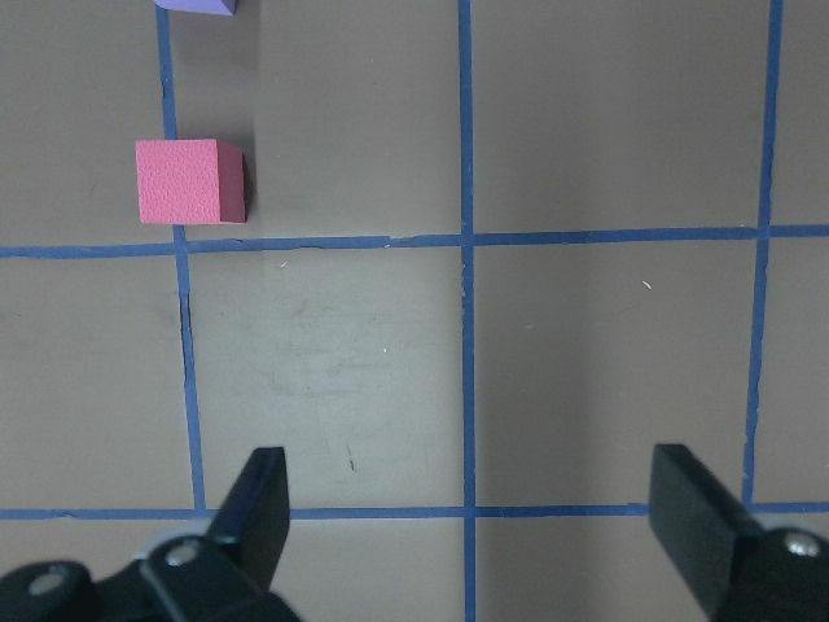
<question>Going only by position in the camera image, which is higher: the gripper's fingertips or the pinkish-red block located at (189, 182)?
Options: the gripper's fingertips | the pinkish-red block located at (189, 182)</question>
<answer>the pinkish-red block located at (189, 182)</answer>
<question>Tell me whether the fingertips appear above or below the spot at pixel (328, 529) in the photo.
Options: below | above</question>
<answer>above</answer>
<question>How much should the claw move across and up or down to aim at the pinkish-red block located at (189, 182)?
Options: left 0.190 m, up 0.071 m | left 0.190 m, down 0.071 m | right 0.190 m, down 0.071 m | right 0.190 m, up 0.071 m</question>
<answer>left 0.190 m, up 0.071 m</answer>
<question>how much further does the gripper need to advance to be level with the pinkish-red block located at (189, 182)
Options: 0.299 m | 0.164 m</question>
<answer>0.299 m</answer>
